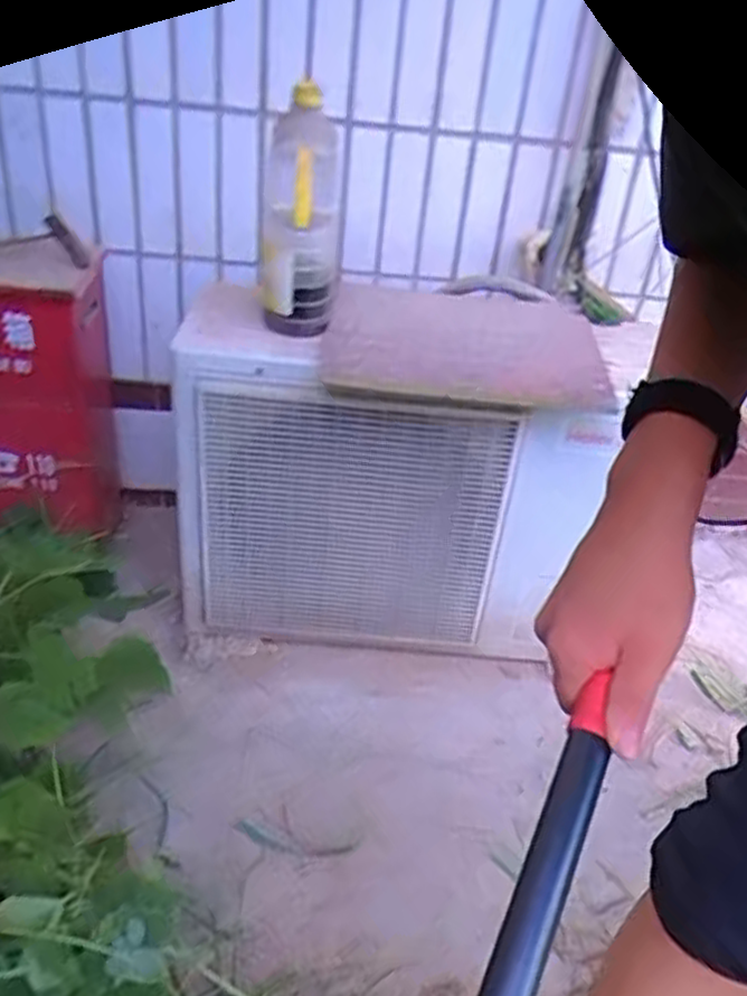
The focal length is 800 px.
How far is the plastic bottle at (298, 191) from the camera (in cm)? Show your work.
Edge pixels: (305, 78), (297, 336)
Real size ~ 34.7 cm
Size in pixels = sqrt((305 - 297)**2 + (336 - 78)**2) = 258 px
Distance = focal length * real size / size in pixels = 800 * 34.7 / 258 = 107.6 cm
